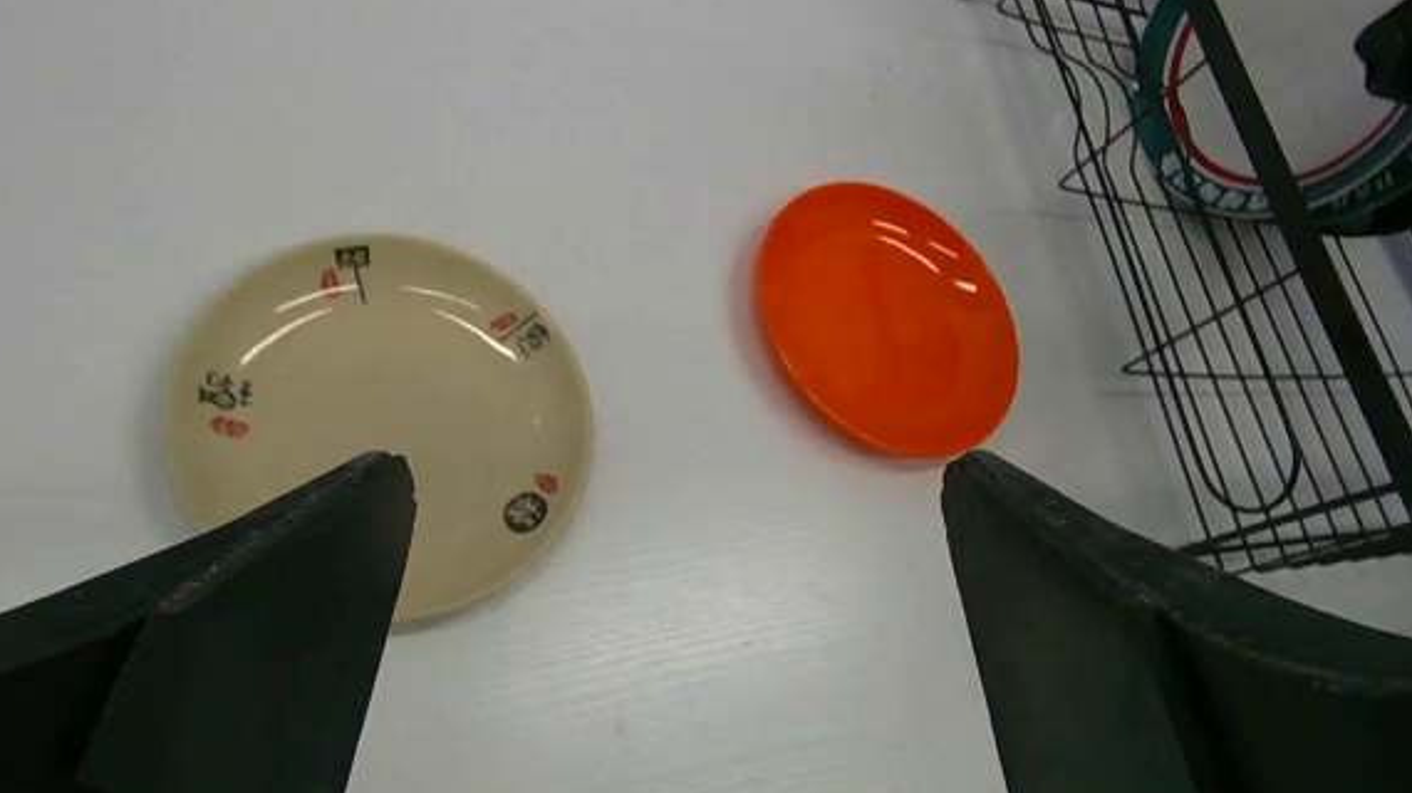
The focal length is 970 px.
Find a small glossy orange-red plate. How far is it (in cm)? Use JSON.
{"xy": [888, 318], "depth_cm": 48.7}
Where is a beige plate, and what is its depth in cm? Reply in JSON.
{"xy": [353, 345], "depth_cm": 36.6}
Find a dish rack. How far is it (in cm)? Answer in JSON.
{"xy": [1329, 424], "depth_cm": 60.8}
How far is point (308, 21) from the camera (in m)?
0.422
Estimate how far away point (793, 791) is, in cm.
36.9
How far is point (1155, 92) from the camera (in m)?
0.636
